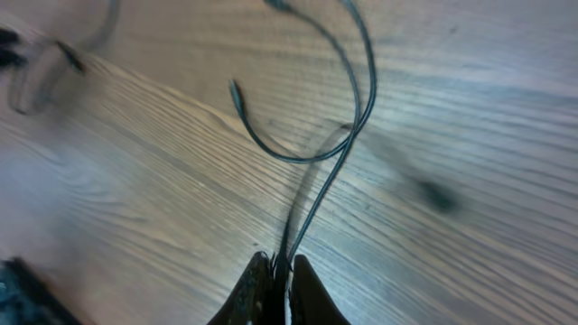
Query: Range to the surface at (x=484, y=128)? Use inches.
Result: 8.8 in.
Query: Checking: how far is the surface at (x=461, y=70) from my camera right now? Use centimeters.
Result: 22.7 cm.
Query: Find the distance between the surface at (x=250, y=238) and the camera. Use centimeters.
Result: 30.7 cm.
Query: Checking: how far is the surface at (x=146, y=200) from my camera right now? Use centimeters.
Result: 36.4 cm.
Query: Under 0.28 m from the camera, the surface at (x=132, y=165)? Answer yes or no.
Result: No.
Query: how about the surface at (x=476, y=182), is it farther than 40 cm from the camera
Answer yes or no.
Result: No.
